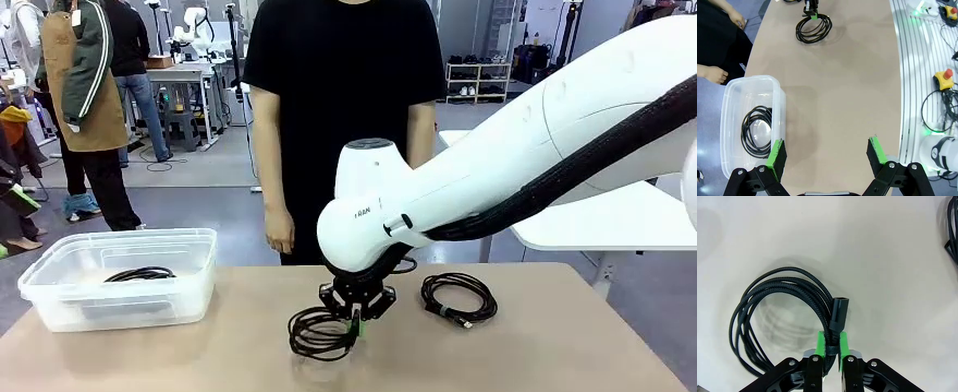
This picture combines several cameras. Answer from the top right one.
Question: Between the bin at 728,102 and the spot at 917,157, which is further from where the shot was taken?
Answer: The spot at 917,157.

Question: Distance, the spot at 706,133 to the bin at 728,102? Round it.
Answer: About 75 in.

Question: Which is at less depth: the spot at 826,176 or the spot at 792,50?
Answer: The spot at 826,176.

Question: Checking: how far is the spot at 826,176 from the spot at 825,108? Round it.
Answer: About 9 in.

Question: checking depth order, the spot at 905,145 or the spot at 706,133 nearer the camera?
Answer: The spot at 905,145.

